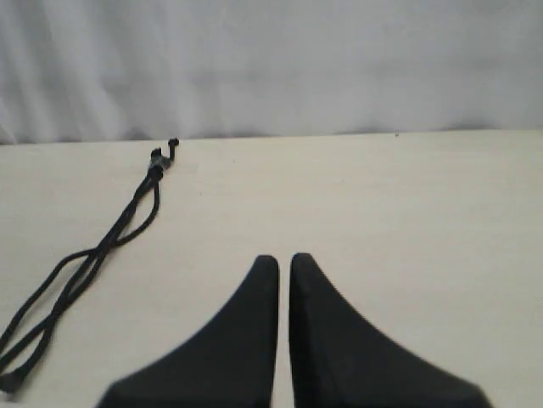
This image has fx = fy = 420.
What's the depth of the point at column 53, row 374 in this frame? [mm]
Roughly 345 millimetres.
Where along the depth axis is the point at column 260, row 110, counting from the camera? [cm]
It's roughly 72.8 centimetres from the lens.
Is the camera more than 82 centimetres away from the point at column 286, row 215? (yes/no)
no
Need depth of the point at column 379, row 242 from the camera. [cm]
Looks like 46.4 centimetres.
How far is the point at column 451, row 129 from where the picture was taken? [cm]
71.9 centimetres from the camera.
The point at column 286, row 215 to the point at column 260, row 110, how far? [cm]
Estimated: 26.8 centimetres.
